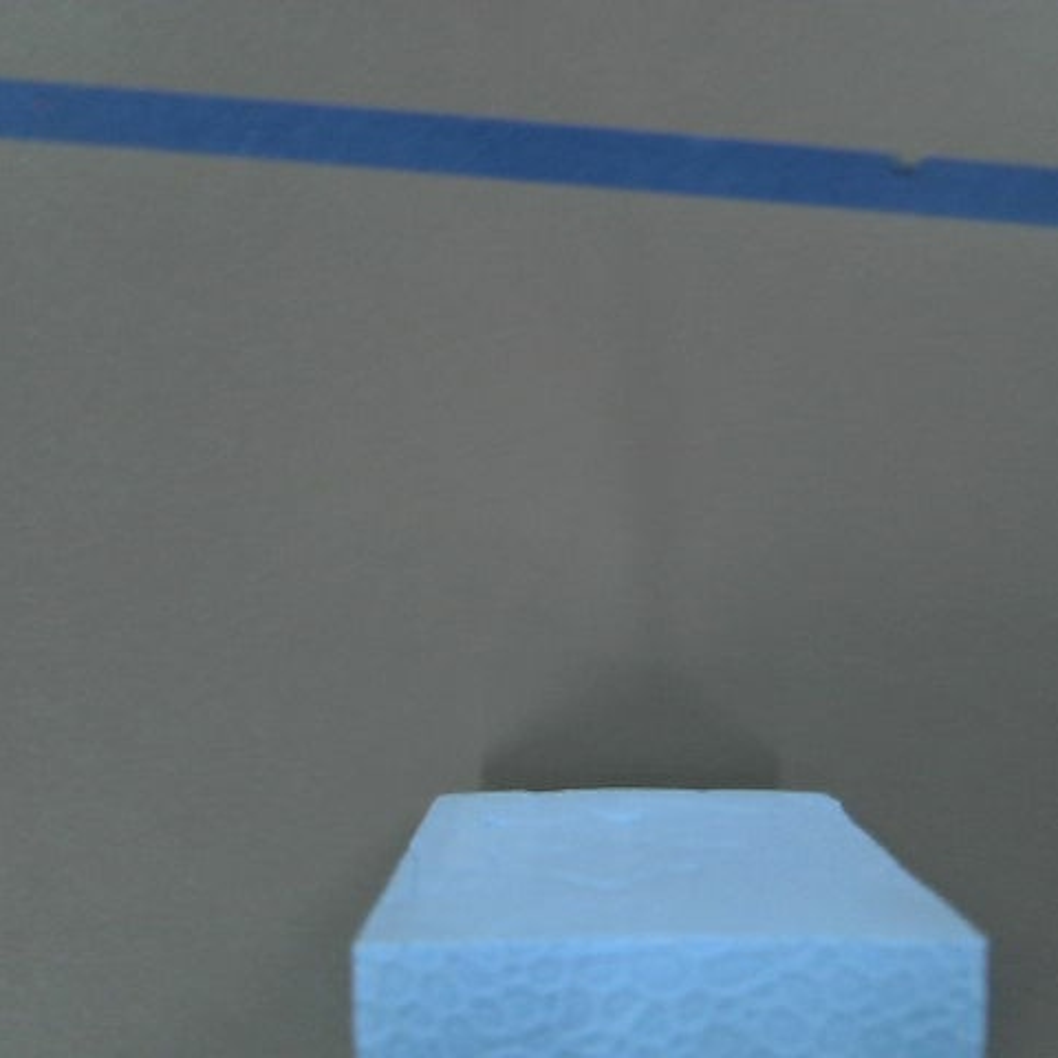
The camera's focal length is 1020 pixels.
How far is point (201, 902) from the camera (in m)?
0.179
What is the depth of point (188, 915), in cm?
17.9
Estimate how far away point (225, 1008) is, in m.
0.179
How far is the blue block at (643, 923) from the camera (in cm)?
11.6
